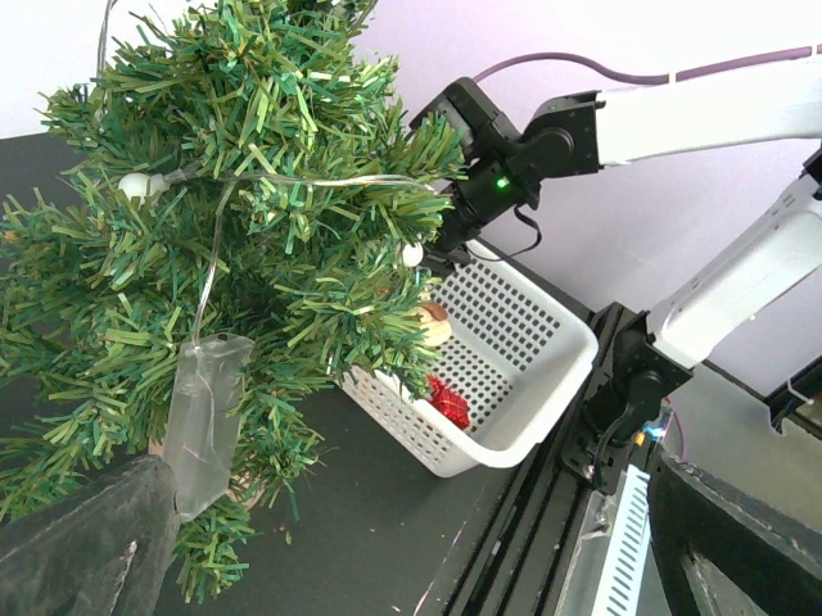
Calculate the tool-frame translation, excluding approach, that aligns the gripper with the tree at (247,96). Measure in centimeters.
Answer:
You'd move 5.4 centimeters left and 6.4 centimeters up.
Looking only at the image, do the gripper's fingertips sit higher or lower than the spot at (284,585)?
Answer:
The gripper's fingertips are higher in the image.
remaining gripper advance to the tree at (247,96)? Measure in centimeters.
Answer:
Close to 9.8 centimeters.
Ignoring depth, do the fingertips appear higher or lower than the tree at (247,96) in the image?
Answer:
In the image, the fingertips appear lower than the tree at (247,96).
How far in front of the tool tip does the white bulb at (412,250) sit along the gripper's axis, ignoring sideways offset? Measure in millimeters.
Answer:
The white bulb at (412,250) is 157 millimeters ahead.
